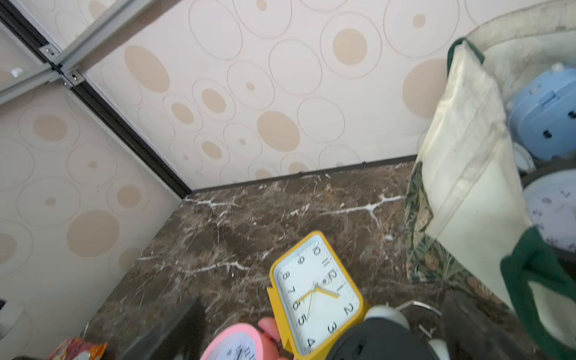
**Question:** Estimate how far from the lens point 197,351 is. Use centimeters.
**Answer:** Point 197,351 sits about 10 cm away.

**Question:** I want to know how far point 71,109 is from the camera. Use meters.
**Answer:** About 0.72 m.

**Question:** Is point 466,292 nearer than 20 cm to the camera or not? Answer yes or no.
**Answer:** No.

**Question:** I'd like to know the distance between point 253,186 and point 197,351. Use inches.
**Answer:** 24 in or so.

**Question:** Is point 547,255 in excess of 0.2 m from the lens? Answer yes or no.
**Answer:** No.

